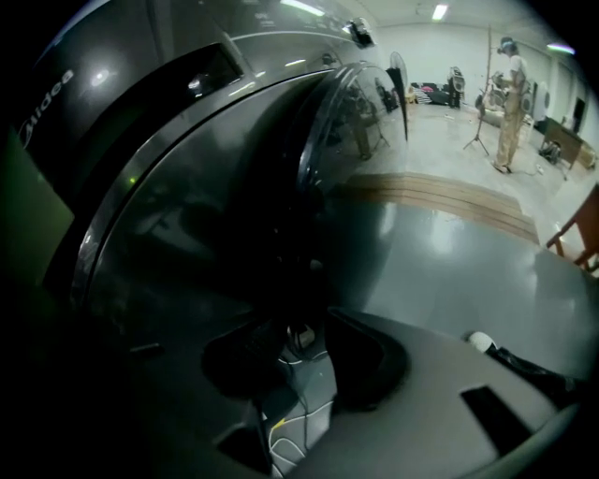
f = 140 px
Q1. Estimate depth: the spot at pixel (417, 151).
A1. About 134.4 centimeters

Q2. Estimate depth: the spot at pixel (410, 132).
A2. About 163.2 centimeters

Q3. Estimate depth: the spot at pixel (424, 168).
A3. About 116.4 centimeters

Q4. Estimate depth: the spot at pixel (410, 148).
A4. About 142.2 centimeters

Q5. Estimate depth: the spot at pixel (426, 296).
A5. About 38.9 centimeters

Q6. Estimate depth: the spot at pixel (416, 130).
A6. About 160.8 centimeters

